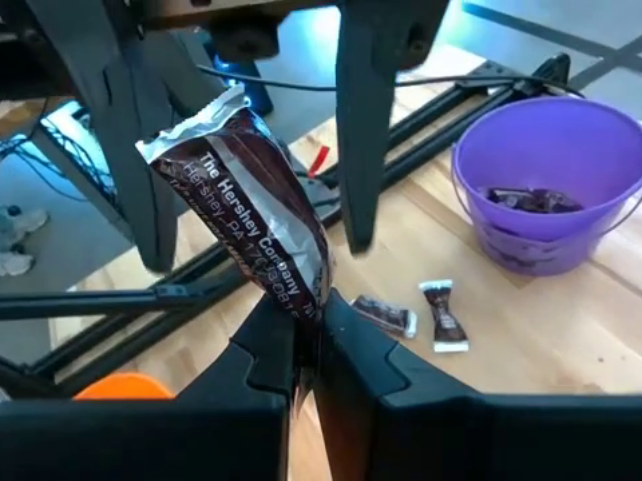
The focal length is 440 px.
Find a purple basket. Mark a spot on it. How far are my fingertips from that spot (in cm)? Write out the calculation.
Where the fingertips would meet: pixel (311, 312), depth ≈ 10.9 cm
Purple basket: pixel (553, 181), depth ≈ 46.3 cm
Ahead = object depth − fingertip depth = 46.3 − 10.9 = 35.4 cm
Right of the fingertips ≈ 29.4 cm
Down from the fingertips ≈ -8.0 cm
Distance = √(ahead² + right² + down²) = √(35.4² + 29.4² + (-8.0)²) = 46.7 cm
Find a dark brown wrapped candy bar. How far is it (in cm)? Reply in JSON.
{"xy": [245, 201], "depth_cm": 8.2}
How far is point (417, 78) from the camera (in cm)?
65.9
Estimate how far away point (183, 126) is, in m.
0.082
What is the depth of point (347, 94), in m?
0.104
